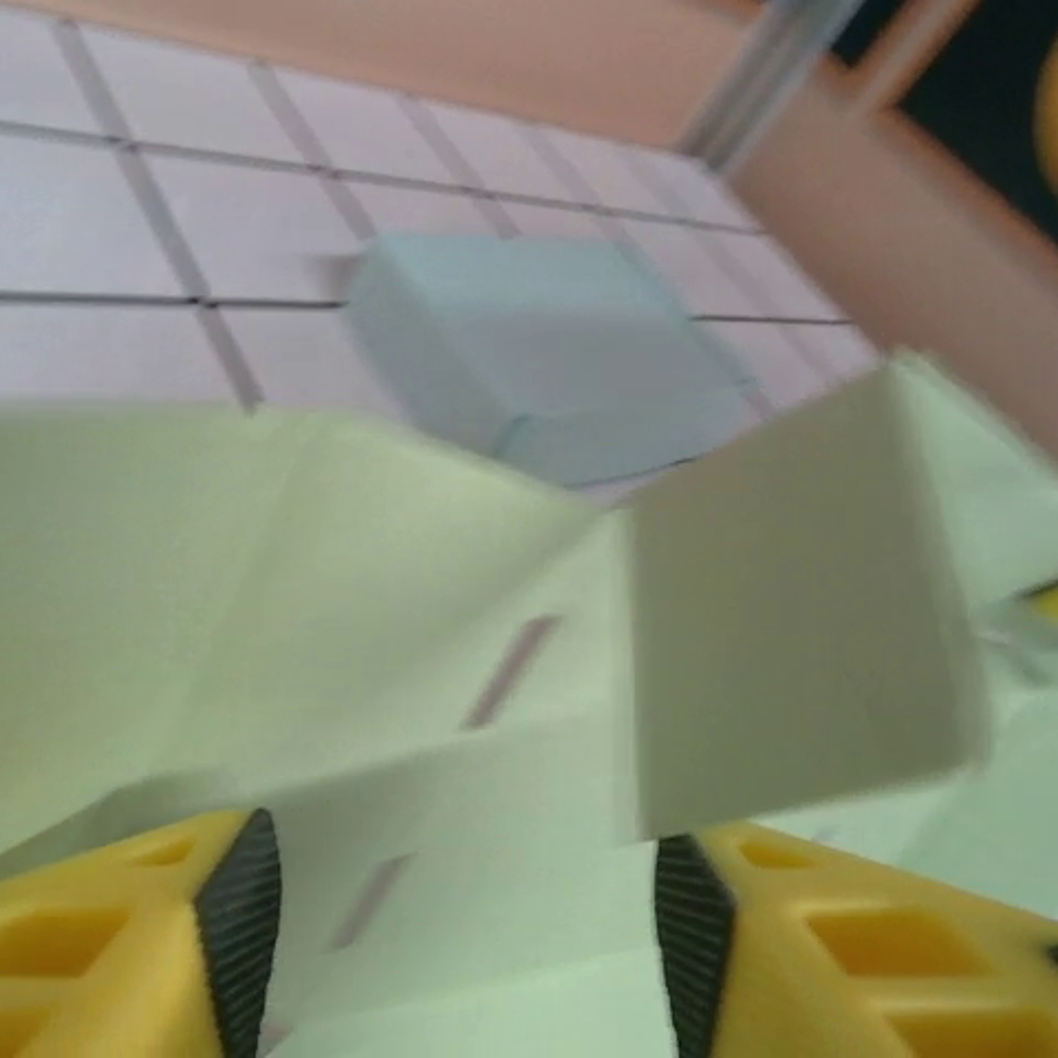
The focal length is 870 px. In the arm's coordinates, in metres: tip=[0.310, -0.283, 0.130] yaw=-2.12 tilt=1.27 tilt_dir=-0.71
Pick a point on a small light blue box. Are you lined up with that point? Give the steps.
Small light blue box: pixel (547, 353)
Going straight down, the gripper lands: below the picture
Gap right in the picture ~ 0.074 m
Gap up in the picture ~ 0.240 m
Picture right, in the arm's axes = (cos(yaw), sin(yaw)) = (cos(-2.12), sin(-2.12)) = (-0.522, -0.853)
Picture up, in the arm's axes = (-sin(yaw), cos(yaw)) = (0.853, -0.522)
Move = gap right * picture right + gap up * picture up = 0.074 * (-0.522, -0.853) + 0.240 * (0.853, -0.522) = (0.166, -0.188) m
Goal = tip + move = (0.310, -0.283) + (0.166, -0.188) = (0.476, -0.471) m
Distance to move = sqrt(0.166**2 + (-0.188)**2) = 0.251 m
Lined up (within 0.02 m)? 0.251 >= 0.02, so no
